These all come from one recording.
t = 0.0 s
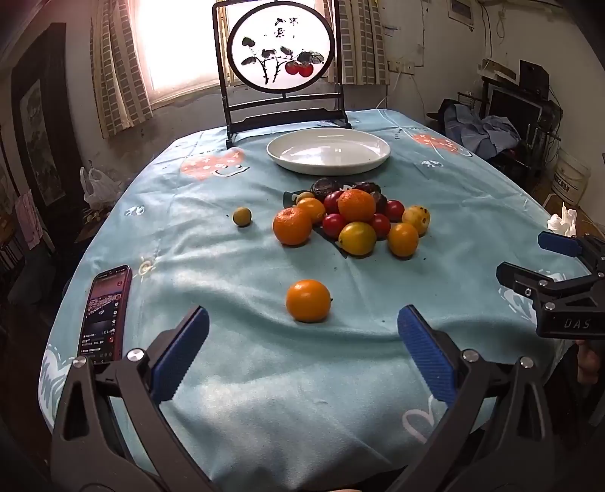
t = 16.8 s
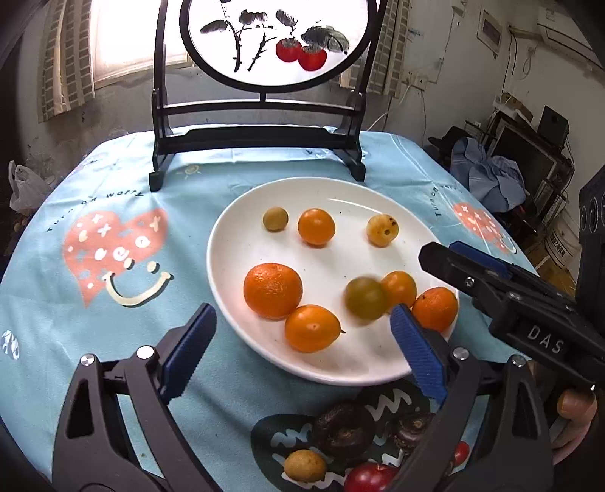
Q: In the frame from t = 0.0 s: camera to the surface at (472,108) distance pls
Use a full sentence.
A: The photo places the surface at (472,108) at a depth of 104.9 cm.
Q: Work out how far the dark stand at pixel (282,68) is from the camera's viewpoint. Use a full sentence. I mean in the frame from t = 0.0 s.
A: The distance from the camera to the dark stand at pixel (282,68) is 53.0 cm.
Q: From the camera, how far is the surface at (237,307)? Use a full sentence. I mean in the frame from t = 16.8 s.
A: From where the picture was taken, the surface at (237,307) is about 16.5 cm away.
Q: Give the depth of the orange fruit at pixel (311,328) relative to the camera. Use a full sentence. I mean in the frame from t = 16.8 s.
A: The range from the camera to the orange fruit at pixel (311,328) is 15.3 cm.
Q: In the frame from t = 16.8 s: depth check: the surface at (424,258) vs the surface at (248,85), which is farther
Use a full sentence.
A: From the camera's viewpoint, the farther of the surface at (424,258) and the surface at (248,85) is the surface at (248,85).
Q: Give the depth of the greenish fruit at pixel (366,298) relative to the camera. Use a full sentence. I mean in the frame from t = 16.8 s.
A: The greenish fruit at pixel (366,298) has a depth from the camera of 17.8 cm.
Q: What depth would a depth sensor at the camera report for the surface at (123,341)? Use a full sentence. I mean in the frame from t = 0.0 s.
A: The z-distance from the camera to the surface at (123,341) is 18.4 cm.
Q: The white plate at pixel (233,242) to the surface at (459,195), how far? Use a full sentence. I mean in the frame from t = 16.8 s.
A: The distance of the white plate at pixel (233,242) from the surface at (459,195) is about 44.2 cm.
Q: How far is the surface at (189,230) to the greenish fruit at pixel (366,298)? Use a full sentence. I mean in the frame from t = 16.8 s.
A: Measured point to point, the surface at (189,230) and the greenish fruit at pixel (366,298) are 19.8 cm apart.
